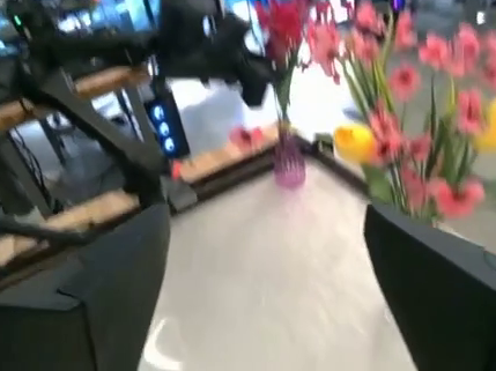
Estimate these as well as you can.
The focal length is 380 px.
need width of the purple vase at (290, 168)
Answer in meters. roughly 0.064m
Whats the length of the purple vase at (290, 168)
Answer in meters. roughly 0.125m
